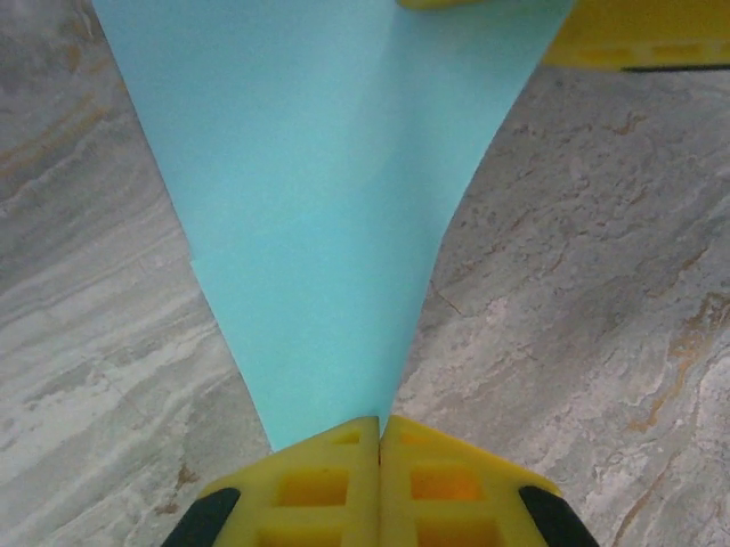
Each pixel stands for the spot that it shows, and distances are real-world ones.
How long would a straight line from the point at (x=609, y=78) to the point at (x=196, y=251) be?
around 12.6 cm
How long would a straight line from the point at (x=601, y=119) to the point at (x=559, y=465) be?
around 10.1 cm
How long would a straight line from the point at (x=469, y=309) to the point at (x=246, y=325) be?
around 5.7 cm
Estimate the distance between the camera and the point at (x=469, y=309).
around 11.8 cm
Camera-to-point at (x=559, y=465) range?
around 12.5 cm
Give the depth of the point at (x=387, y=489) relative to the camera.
around 6.3 cm
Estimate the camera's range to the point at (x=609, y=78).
around 13.1 cm
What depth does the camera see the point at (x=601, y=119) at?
around 13.0 cm
